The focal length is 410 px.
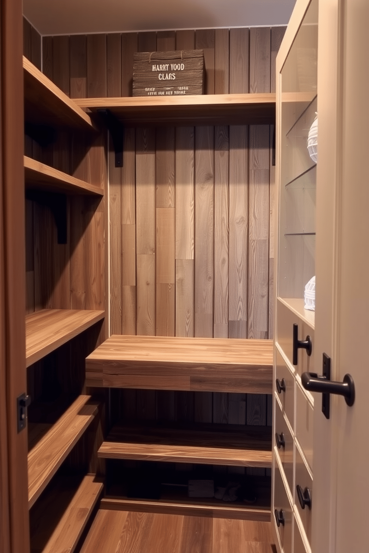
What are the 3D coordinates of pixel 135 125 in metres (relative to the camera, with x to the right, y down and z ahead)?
(-0.27, -0.83, 2.24)

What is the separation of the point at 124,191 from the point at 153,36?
85 cm

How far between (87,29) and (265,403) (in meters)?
2.26

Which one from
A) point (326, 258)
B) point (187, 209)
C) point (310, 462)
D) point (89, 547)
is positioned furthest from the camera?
point (187, 209)

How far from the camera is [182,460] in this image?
1.97 metres

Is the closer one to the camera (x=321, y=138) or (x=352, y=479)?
(x=352, y=479)

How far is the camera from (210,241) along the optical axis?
2264mm

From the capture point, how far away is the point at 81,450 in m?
2.25

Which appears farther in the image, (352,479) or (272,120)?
(272,120)

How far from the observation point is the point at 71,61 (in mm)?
2275

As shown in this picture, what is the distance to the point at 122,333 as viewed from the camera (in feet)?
7.72

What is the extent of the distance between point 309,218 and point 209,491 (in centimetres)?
160

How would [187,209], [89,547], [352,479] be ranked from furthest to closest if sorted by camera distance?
[187,209]
[89,547]
[352,479]

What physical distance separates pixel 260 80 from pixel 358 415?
1955 mm

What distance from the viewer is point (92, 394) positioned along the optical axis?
2213 mm

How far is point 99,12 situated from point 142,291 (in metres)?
1.45

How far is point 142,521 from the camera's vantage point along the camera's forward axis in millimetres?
2047

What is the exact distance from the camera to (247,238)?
224 cm

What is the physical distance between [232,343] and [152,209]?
33.7 inches

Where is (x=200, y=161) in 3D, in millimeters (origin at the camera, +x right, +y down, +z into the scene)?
(87, -628, 2242)

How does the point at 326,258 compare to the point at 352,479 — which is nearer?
the point at 352,479

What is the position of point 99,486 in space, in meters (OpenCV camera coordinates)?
(-0.44, 1.10, 2.13)

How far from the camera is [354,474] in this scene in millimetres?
709
